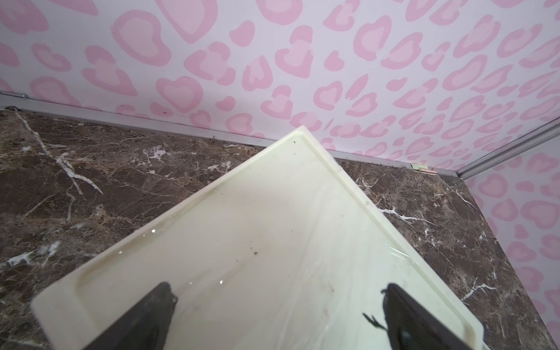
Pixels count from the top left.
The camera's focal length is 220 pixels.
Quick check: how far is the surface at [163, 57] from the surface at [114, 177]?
about 0.181 meters
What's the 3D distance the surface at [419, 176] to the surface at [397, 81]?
about 0.331 meters
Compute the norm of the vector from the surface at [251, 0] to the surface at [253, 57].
about 0.071 meters
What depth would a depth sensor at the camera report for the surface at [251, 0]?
about 0.273 meters
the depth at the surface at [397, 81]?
about 0.413 meters
